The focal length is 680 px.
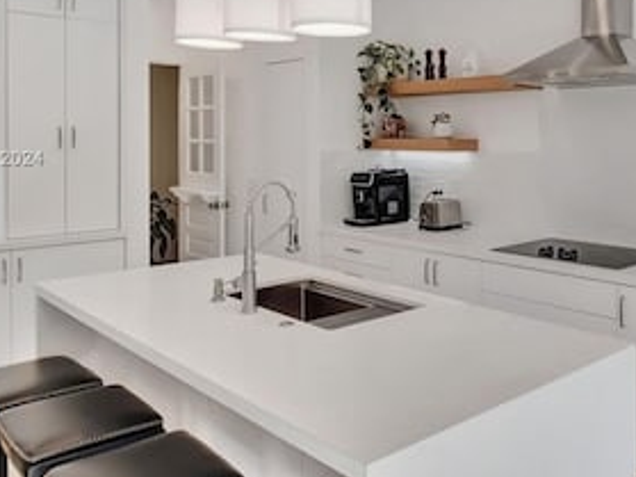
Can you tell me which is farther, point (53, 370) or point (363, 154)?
point (363, 154)

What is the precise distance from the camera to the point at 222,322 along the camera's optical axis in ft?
7.15

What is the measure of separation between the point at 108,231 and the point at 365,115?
66.8 inches

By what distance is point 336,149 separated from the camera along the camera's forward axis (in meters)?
4.51

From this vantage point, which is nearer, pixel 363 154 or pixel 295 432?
pixel 295 432

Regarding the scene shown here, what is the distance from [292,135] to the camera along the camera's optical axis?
4686mm

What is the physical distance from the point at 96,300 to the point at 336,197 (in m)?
2.24

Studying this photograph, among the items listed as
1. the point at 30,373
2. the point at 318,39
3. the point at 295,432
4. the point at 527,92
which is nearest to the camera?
the point at 295,432

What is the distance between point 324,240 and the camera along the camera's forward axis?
4457mm

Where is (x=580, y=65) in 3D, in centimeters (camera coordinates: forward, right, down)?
(277, 114, -76)

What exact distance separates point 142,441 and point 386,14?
328cm

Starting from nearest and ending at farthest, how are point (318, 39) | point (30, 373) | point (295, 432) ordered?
point (295, 432) → point (30, 373) → point (318, 39)

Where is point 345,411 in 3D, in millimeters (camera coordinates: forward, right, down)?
(1443, 68, 343)

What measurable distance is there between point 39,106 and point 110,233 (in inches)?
31.4

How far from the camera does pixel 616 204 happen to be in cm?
319

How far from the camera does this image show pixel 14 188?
4047 mm

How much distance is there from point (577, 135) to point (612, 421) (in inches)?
82.8

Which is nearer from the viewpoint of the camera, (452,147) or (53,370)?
(53,370)

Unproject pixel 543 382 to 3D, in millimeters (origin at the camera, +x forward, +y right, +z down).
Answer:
(1474, 499, 318)

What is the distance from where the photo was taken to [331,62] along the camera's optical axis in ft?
14.4

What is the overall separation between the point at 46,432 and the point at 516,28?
292 centimetres

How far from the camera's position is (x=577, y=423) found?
5.01 feet

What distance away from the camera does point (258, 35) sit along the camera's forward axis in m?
2.14
